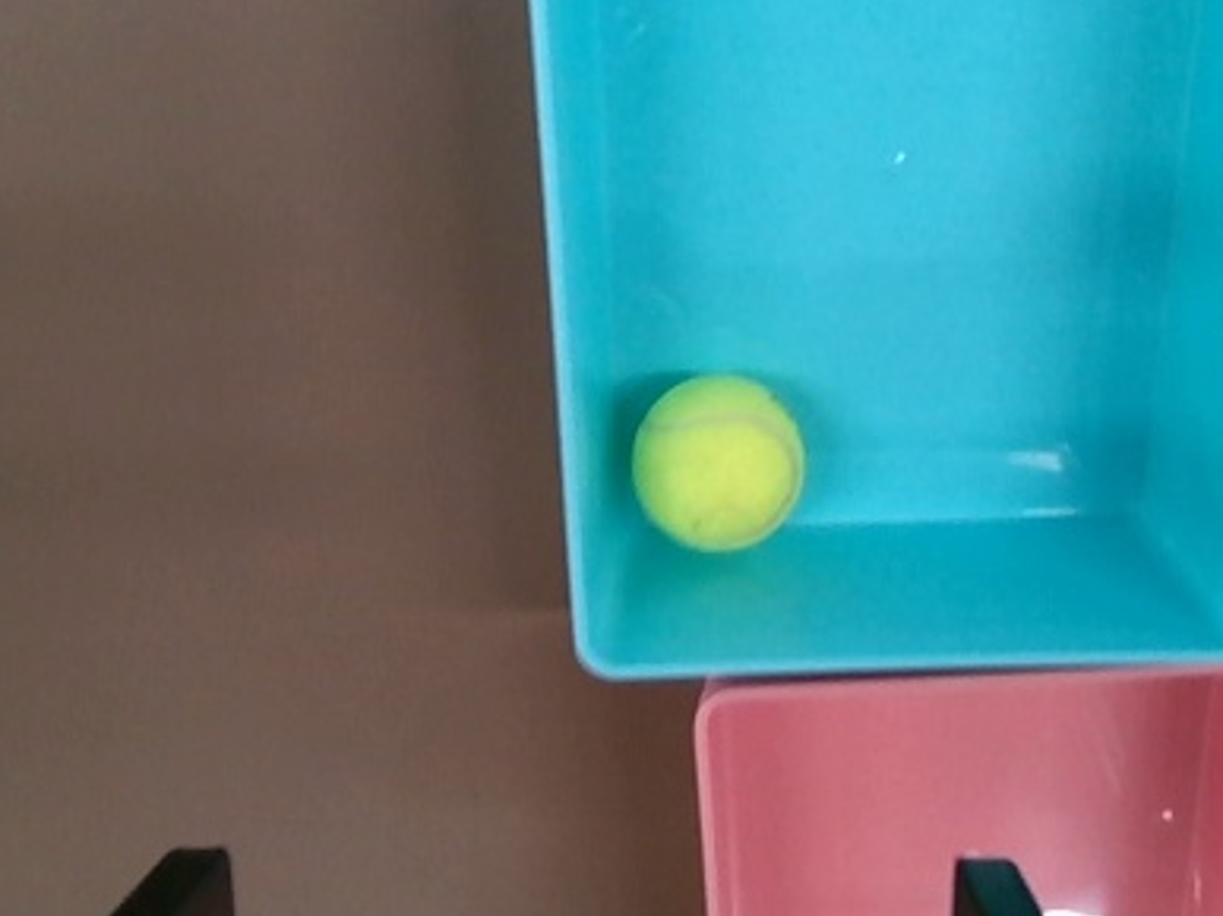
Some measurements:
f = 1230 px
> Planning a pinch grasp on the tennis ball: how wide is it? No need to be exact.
7 centimetres
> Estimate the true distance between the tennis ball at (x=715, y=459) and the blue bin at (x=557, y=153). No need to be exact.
14 centimetres
